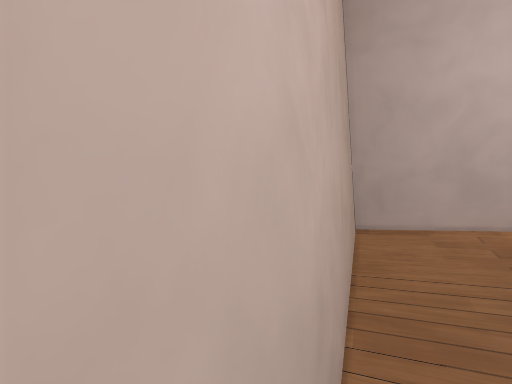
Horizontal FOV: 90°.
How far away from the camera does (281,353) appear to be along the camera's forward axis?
378 millimetres

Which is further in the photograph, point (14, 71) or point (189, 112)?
point (189, 112)

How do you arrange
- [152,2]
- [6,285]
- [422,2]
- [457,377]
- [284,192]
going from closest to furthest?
[6,285]
[152,2]
[284,192]
[457,377]
[422,2]

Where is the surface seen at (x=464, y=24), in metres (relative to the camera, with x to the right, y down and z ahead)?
(1.587, -1.275, 1.941)

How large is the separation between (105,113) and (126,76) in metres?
0.029

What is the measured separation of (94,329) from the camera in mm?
127

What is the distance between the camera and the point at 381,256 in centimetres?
195.5

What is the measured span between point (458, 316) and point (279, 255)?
140.0cm

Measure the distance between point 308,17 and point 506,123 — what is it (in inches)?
86.58

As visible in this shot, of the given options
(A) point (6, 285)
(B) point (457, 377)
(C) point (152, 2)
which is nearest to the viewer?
(A) point (6, 285)

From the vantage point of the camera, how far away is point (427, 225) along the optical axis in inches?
91.42

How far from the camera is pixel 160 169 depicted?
17.2 cm

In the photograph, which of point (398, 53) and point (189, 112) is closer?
point (189, 112)

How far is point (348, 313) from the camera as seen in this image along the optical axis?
4.523 ft

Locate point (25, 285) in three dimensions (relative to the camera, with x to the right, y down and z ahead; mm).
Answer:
(-92, 37, 102)

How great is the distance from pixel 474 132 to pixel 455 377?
74.64 inches

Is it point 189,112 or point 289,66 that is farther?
point 289,66

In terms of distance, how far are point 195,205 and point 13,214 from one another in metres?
0.115

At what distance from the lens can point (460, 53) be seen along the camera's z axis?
198.5 centimetres

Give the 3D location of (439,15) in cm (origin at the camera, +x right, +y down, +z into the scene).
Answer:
(142.9, -137.4, 198.5)

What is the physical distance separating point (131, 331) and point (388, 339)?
1.373m

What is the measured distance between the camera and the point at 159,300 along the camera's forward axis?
166 mm

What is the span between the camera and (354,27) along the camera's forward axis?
2217 millimetres
